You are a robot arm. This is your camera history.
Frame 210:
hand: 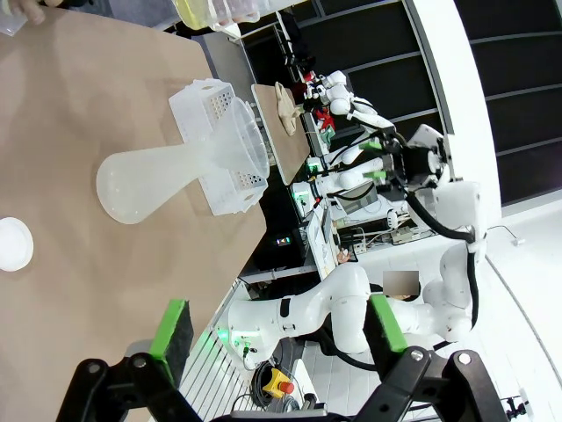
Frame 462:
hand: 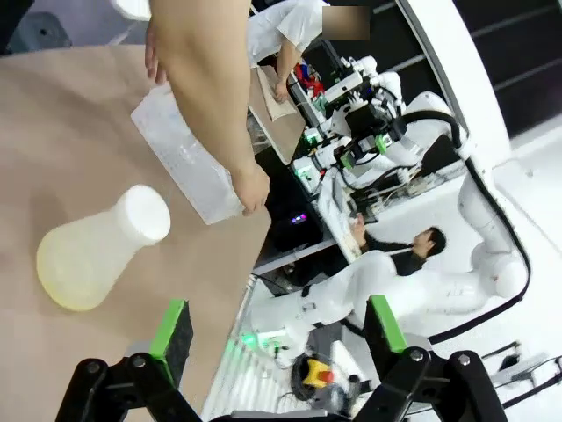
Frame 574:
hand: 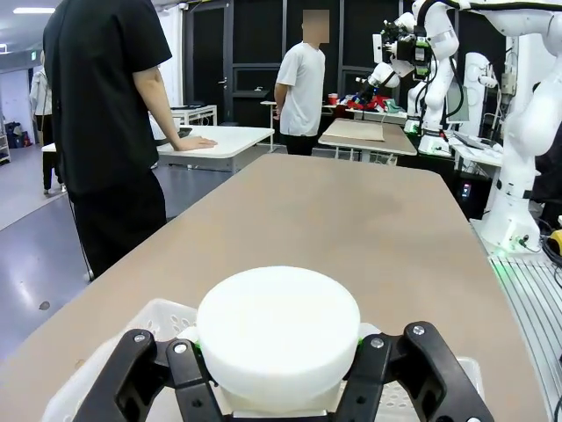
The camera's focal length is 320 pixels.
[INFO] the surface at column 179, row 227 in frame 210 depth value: 54 cm
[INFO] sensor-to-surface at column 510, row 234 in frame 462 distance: 58 cm
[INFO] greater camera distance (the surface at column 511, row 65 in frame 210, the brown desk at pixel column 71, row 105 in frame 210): the surface at column 511, row 65 in frame 210
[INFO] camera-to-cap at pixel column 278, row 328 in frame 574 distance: 9 cm
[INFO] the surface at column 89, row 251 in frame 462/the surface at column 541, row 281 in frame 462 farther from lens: the surface at column 541, row 281 in frame 462
